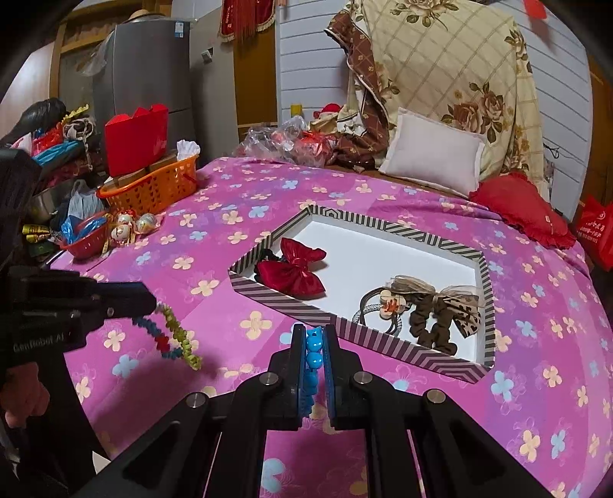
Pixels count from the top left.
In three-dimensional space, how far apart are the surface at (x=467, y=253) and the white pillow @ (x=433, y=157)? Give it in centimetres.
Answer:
about 63.7 cm
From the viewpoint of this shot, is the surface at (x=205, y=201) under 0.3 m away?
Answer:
no
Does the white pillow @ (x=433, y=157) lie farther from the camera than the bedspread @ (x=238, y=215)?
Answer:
yes
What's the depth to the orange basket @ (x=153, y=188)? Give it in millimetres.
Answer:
about 511 mm
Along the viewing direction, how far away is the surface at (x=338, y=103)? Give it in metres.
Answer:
about 0.989 m
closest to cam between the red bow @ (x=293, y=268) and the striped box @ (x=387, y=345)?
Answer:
the striped box
